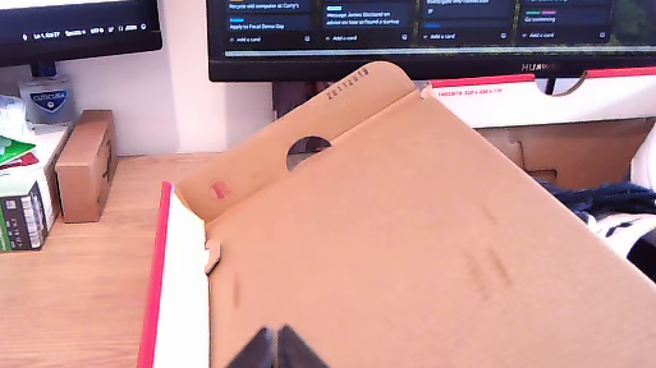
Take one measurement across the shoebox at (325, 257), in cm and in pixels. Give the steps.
Physical size ≈ 25.8 cm
Edge pixels: (154, 255), (627, 262)
Size in the image = √((627 − 154)² + (262 − 255)²) = 473 px
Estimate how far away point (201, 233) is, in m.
0.461
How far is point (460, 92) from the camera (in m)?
0.456
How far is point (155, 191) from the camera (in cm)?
57.2
